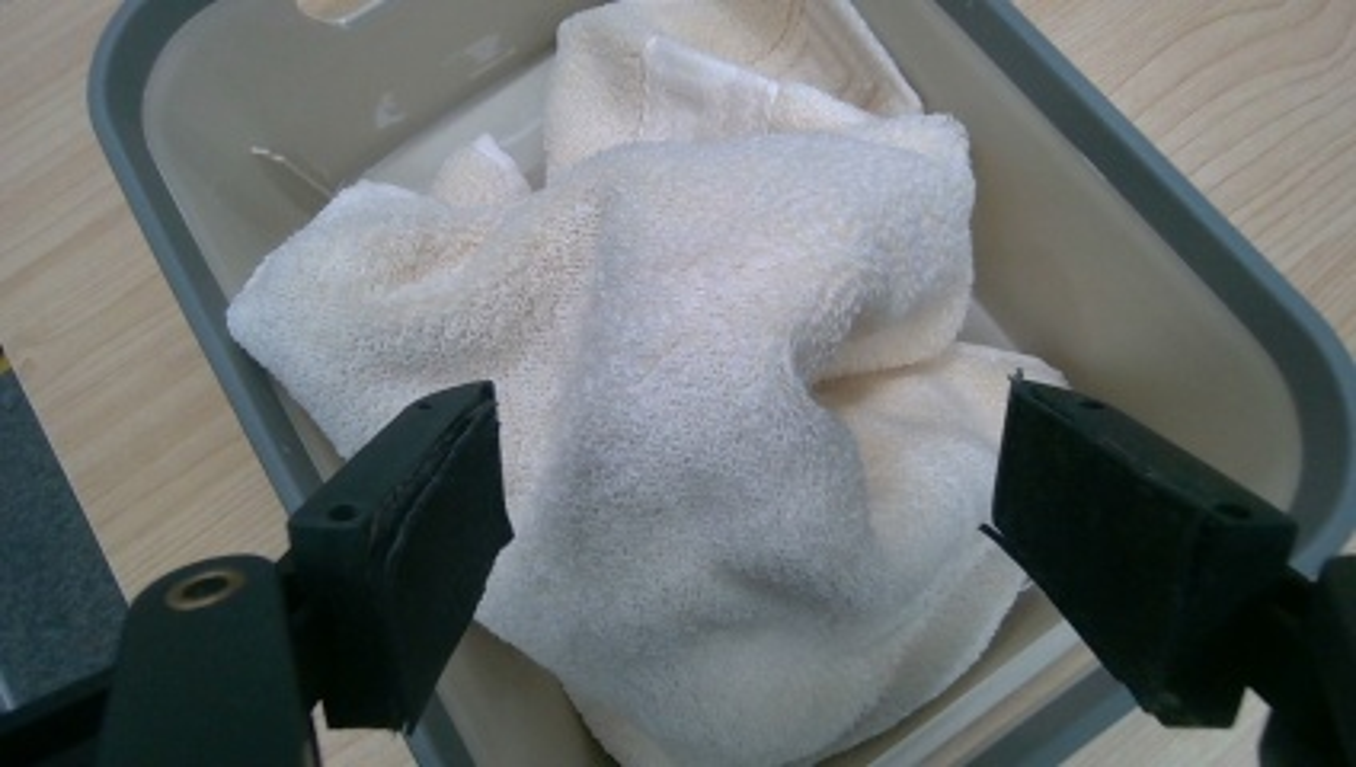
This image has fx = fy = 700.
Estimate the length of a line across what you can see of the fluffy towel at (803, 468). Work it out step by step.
Actual size ≈ 14.3 cm
Edge pixels: (550, 178), (970, 659)
Apparent size = √((970 − 550)² + (659 − 178)²) = 639 px
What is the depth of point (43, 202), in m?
0.272
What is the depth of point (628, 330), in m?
0.117
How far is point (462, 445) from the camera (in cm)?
8.3
